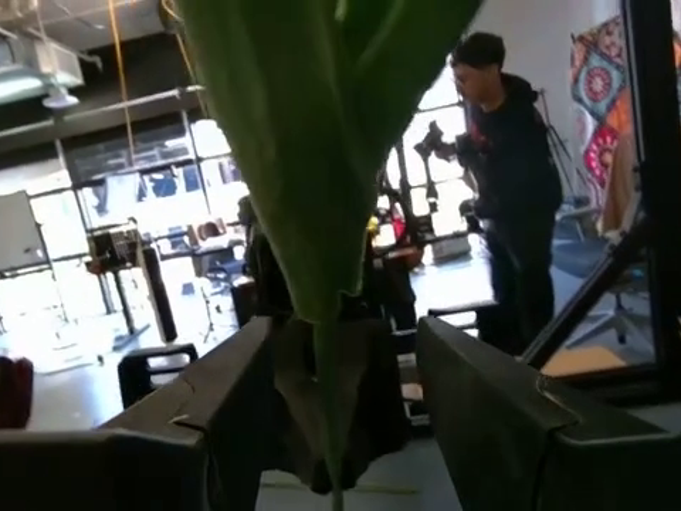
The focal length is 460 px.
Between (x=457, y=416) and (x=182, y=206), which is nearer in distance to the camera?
(x=457, y=416)

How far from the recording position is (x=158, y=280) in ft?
12.347

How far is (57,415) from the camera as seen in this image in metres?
2.804

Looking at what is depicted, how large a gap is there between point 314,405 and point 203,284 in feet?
12.662

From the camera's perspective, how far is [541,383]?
74 millimetres

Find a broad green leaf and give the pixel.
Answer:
(312, 171)

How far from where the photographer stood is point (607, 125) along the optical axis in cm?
305.1

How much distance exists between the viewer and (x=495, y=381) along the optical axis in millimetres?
75

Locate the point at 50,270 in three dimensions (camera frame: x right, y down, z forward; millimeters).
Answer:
(-2686, 137, 4024)

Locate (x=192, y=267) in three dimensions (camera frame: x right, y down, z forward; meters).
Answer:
(-1.284, 0.104, 3.879)

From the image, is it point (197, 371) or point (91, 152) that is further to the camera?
point (91, 152)

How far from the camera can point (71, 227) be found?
13.640 ft

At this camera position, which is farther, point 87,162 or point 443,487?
point 87,162

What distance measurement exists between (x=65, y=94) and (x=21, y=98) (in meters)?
0.407

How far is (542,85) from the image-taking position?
138.17 inches

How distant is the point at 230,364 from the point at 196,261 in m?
3.973

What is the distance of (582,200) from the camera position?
331.7 centimetres

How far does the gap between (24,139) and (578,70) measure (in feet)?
15.124
